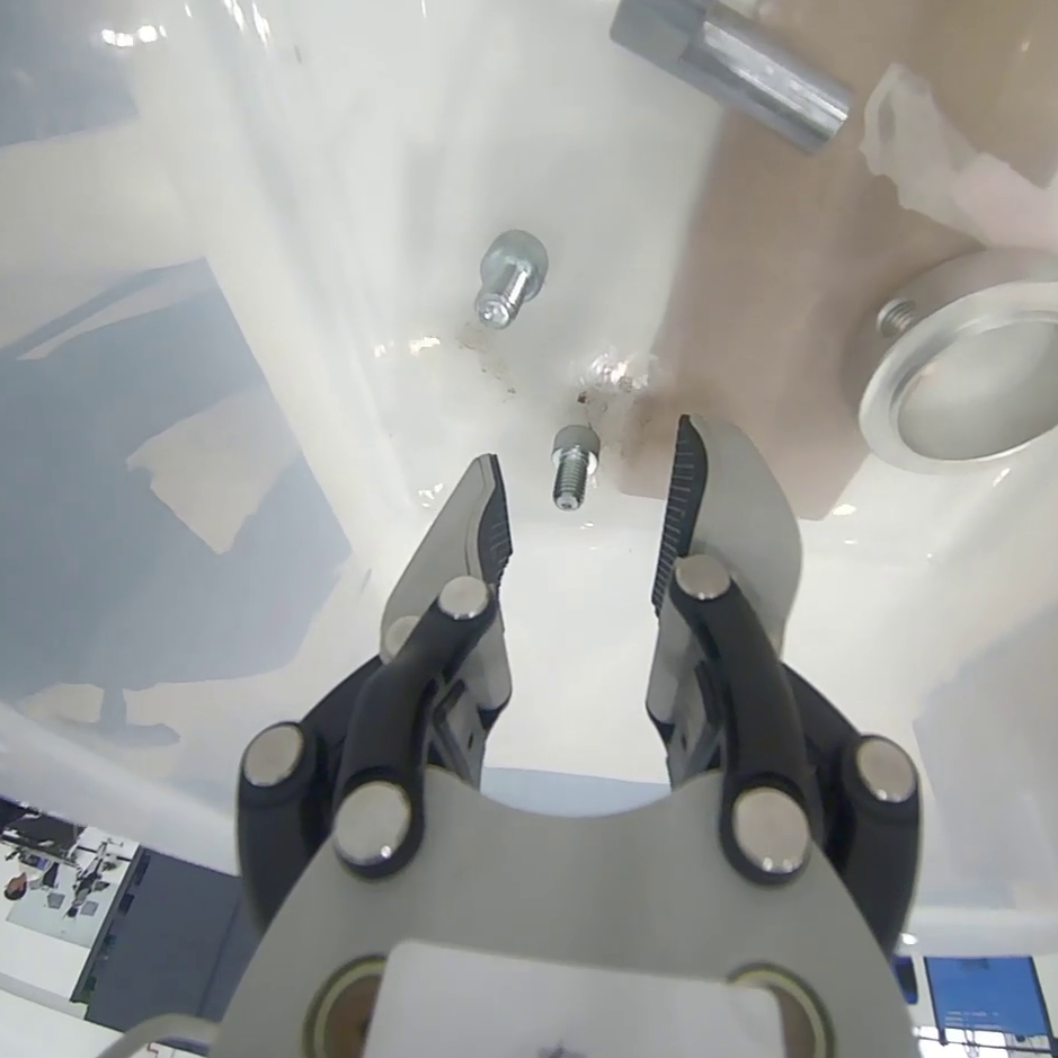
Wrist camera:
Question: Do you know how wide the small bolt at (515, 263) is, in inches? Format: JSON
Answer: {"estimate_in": 0.5}

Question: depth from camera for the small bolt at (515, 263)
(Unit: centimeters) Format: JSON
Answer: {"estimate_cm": 10.4}

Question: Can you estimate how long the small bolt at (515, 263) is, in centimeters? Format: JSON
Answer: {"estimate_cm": 1.9}

